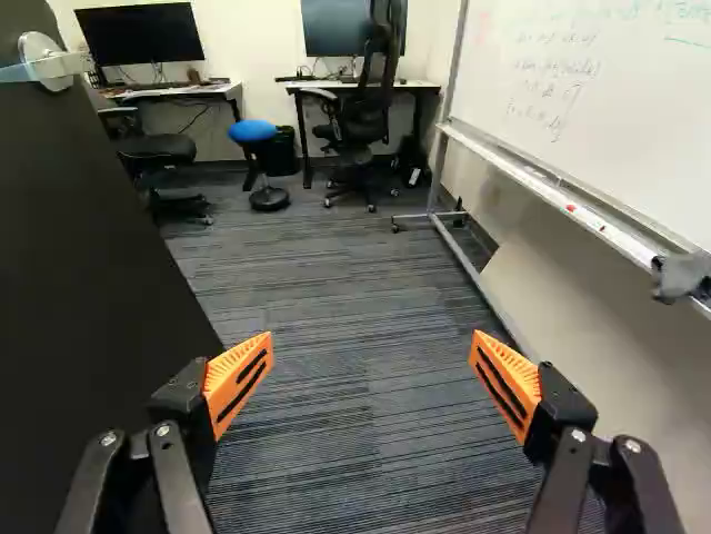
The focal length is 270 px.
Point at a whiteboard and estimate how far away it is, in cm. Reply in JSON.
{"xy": [593, 86], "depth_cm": 65.5}
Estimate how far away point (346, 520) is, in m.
0.757
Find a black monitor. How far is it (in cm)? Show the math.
Location: (153, 32)
Edge pixels: (85, 38), (196, 30)
Size in the image = sqrt((196 - 85)^2 + (38 - 30)^2) = 111 px
Real size: about 81.8 cm
Depth = focal length * real size / size in the image = 270 * 81.8 / 111 = 199.0 cm
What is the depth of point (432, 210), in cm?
188.0
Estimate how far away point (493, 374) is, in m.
0.151
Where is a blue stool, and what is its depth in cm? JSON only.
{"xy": [252, 136], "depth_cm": 177.9}
